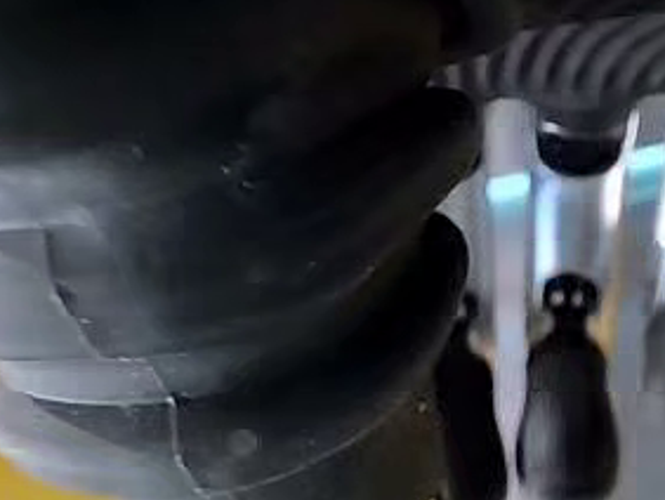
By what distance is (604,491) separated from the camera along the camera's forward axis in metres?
0.137

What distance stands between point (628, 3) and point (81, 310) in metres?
0.067

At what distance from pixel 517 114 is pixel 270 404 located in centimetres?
10.2

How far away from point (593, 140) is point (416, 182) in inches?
3.56

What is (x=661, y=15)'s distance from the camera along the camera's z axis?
87 millimetres

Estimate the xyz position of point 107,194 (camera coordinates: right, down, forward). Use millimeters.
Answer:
(-16, -4, 59)

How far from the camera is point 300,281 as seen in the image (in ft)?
0.209

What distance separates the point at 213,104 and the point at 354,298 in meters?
0.026

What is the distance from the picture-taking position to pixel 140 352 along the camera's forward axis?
0.223 feet

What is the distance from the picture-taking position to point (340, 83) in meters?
0.061

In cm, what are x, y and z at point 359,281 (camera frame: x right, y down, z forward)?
(0.3, 0.3, 7.1)

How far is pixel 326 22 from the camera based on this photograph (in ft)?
0.189

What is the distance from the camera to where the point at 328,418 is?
2.92 inches

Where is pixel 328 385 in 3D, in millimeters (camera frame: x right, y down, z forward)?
(0, 14, 74)

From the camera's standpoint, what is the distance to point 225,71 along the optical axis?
0.057 metres

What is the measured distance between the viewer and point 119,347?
66 millimetres
